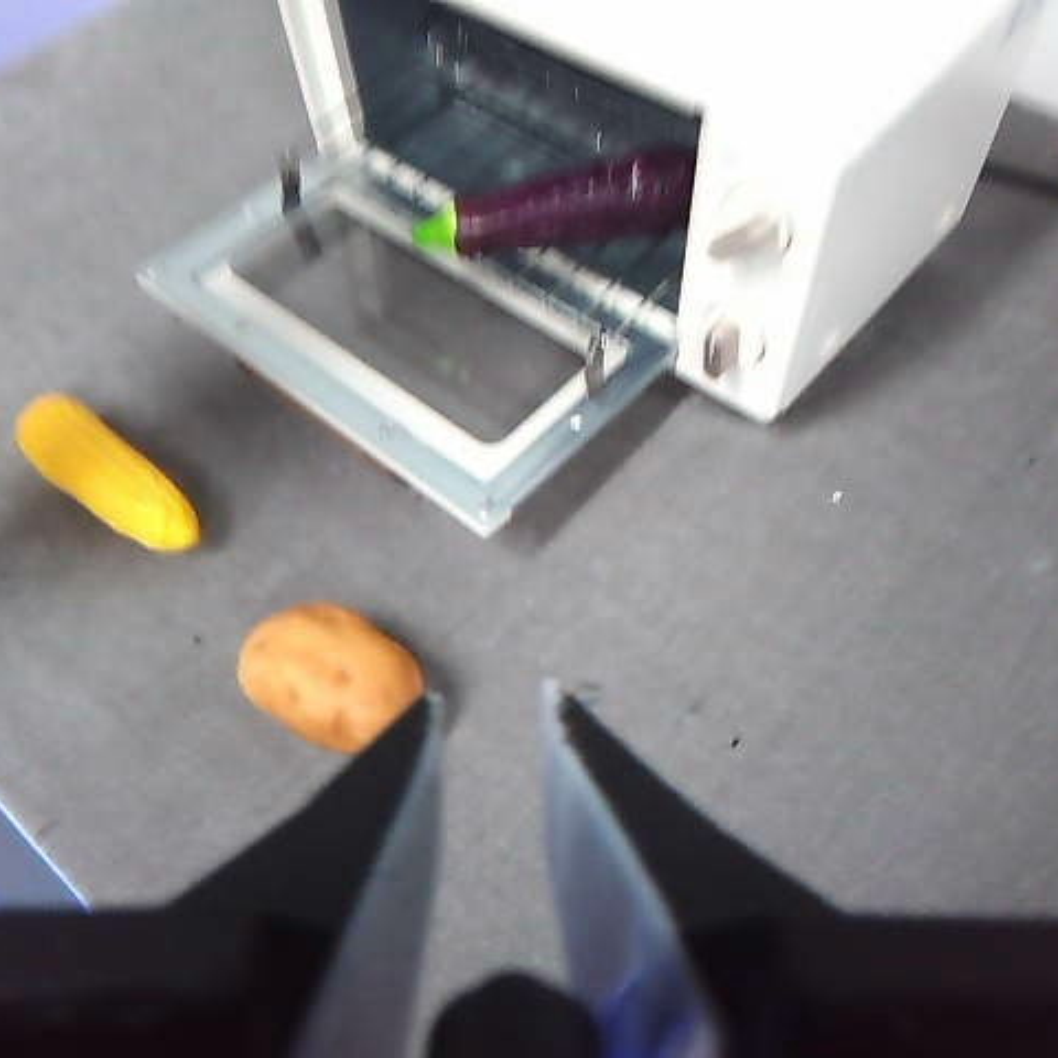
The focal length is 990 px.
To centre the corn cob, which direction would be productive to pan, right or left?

Left

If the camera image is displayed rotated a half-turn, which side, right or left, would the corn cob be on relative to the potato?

Right

